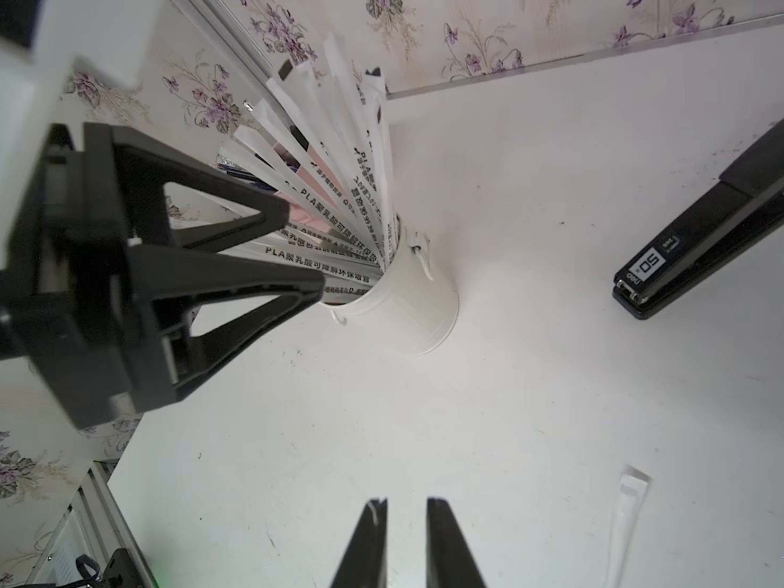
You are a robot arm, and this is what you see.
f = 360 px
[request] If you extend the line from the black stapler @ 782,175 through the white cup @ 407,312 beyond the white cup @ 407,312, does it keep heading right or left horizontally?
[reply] left
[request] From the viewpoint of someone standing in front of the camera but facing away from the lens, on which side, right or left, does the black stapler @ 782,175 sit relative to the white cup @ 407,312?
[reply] right
